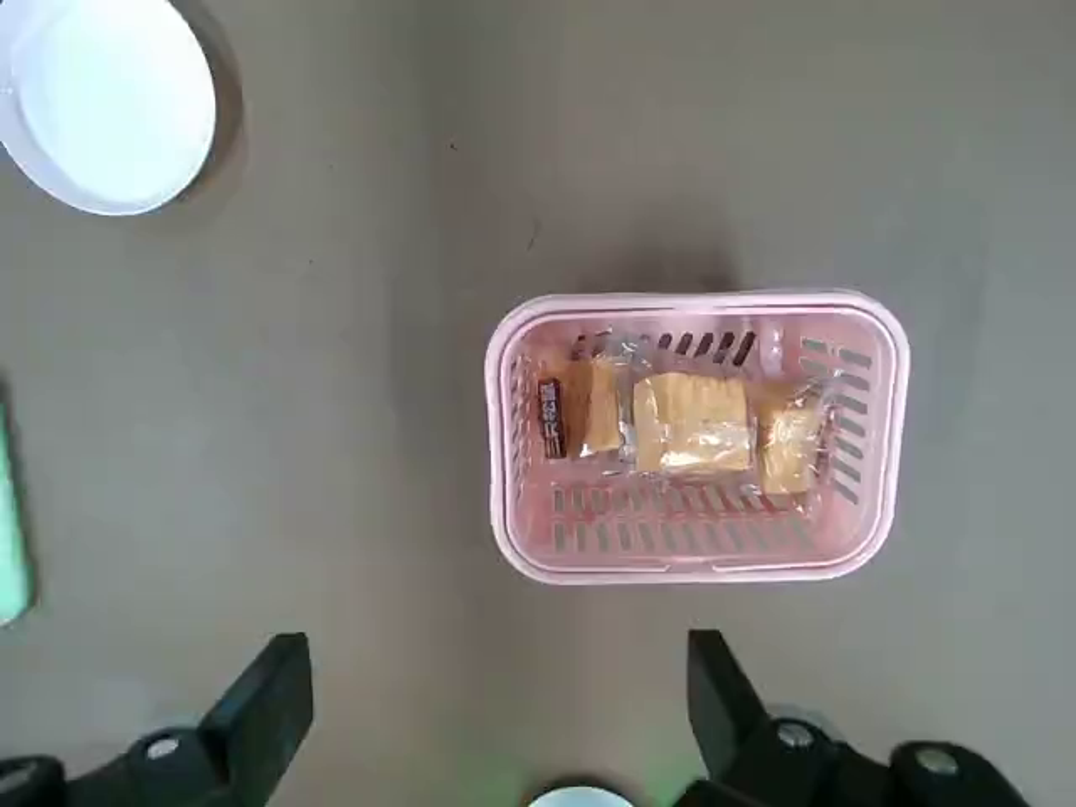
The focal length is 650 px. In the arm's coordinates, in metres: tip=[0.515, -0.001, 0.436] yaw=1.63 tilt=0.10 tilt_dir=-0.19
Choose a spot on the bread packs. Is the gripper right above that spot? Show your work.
Bread packs: pixel (691, 426)
Going straight down, the gripper lands at: (542, 376)
Error right in the picture: about 0.108 m
Error up in the picture: about -0.026 m
Picture right, in the arm's axes = (cos(yaw), sin(yaw)) = (cos(1.63), sin(1.63)) = (-0.059, 0.998)
Picture up, in the arm's axes = (-sin(yaw), cos(yaw)) = (-0.998, -0.059)
Move = error right * picture right + error up * picture up = 0.108 * (-0.059, 0.998) + (-0.026) * (-0.998, -0.059) = (0.020, 0.109) m
New position = tip + move = (0.515, -0.001) + (0.020, 0.109) = (0.535, 0.108) m
Distance to move = sqrt(0.020^2 + 0.109^2) = 0.111 m
Lined up (within 0.02 m)? 0.111 >= 0.02, so no
